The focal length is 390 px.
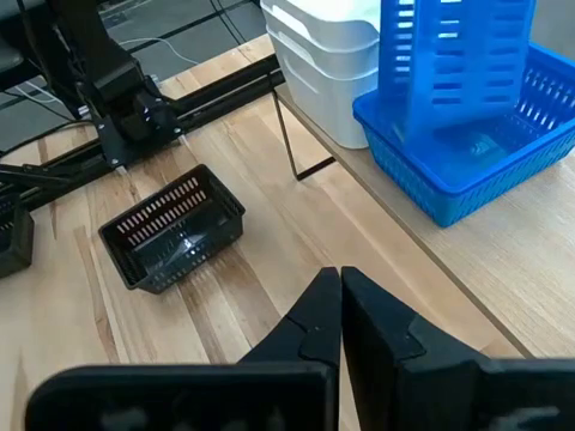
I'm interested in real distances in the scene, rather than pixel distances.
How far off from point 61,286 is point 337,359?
21.98 inches

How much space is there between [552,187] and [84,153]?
2.186ft

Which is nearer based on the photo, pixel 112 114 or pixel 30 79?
pixel 112 114

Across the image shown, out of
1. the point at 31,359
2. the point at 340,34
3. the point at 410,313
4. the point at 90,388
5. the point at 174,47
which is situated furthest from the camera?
the point at 174,47

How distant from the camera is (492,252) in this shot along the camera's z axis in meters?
0.268

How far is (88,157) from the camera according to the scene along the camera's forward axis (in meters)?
0.669

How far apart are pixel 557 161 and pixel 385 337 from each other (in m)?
0.307

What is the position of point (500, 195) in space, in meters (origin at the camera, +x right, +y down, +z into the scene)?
(0.165, -0.015, 0.293)

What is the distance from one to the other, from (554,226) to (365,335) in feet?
0.853

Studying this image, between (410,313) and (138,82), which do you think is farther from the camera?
(138,82)

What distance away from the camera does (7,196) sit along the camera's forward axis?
24.62 inches

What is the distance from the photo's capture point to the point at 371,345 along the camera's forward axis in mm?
72

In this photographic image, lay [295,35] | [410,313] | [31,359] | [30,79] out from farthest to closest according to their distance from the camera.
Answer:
[30,79] → [31,359] → [295,35] → [410,313]

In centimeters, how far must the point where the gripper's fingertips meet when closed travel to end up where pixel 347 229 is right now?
38.3

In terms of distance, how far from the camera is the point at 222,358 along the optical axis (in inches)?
16.50

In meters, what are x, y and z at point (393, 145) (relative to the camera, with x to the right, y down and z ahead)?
(0.076, -0.050, 0.277)

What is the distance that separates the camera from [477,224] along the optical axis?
28.4 centimetres

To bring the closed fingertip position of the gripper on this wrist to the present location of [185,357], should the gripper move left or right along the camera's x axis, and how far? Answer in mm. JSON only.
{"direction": "left", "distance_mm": 127}

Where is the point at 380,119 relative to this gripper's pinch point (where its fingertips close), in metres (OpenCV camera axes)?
(0.053, -0.091, 0.179)

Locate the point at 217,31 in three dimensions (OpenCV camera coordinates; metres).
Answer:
(-0.483, -1.277, 2.729)

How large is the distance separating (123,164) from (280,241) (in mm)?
308

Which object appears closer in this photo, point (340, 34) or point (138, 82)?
point (340, 34)

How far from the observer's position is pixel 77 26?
0.464 meters

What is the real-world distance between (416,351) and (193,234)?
49.2 cm

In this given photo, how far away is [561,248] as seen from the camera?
25.7 centimetres

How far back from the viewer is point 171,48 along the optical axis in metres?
2.699

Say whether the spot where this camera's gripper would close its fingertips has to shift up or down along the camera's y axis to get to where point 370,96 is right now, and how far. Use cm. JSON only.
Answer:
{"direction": "up", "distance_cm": 11.2}
